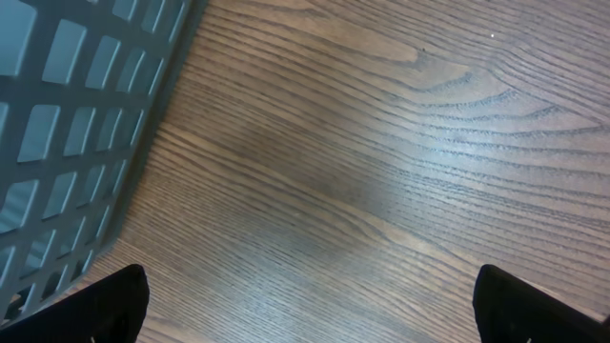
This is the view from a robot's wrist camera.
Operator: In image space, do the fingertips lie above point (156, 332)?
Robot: Yes.
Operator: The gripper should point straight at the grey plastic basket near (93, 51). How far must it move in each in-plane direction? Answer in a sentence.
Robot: For a straight-on approach to the grey plastic basket, shift the end effector 98 millimeters left and 60 millimeters up.
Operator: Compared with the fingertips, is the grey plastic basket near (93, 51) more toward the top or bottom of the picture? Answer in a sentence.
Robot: The grey plastic basket near (93, 51) is nearer the top of the picture than the fingertips.
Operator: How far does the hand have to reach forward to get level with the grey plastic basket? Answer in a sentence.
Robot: The fingertips would draw level with the grey plastic basket after a forward move of 82 millimeters.
